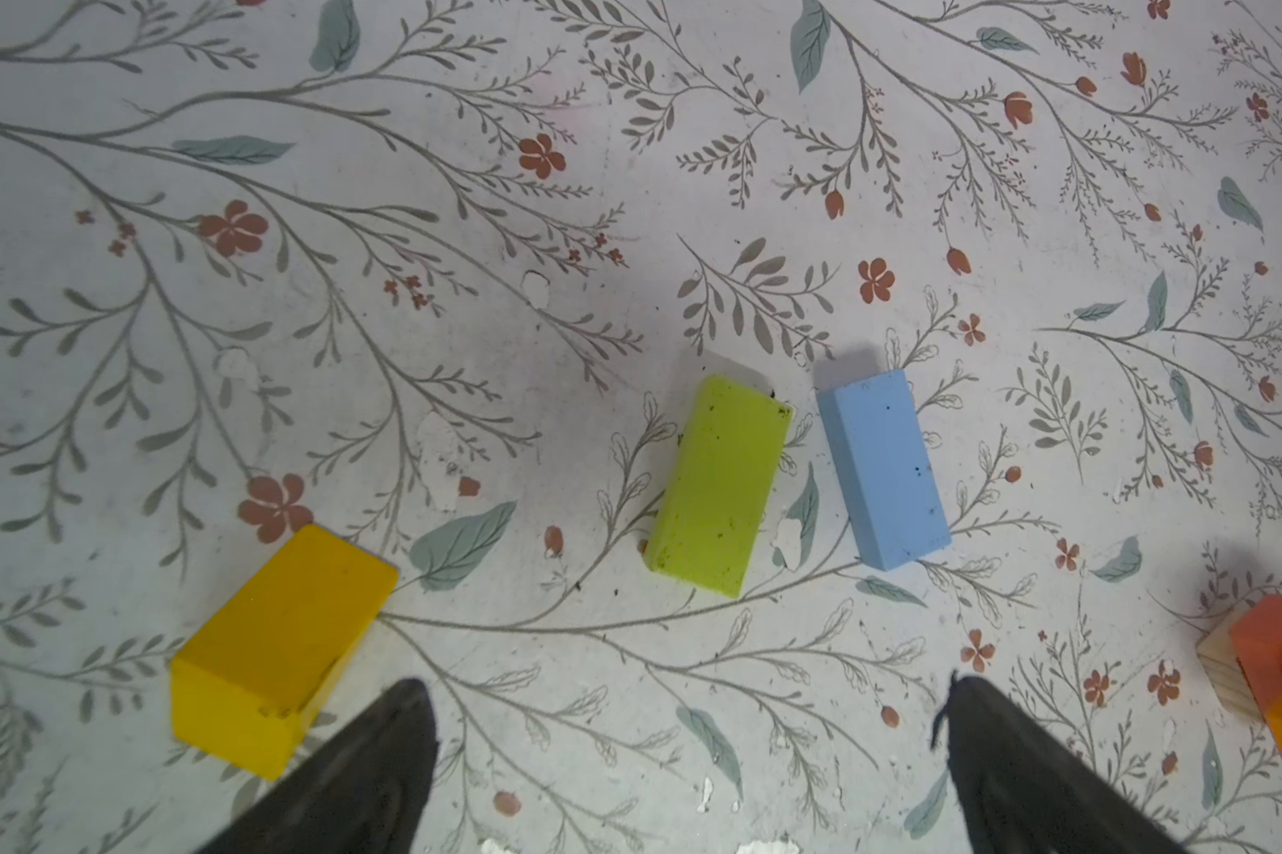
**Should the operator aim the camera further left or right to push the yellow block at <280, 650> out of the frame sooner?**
right

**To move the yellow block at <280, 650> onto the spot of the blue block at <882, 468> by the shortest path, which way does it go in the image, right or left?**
right

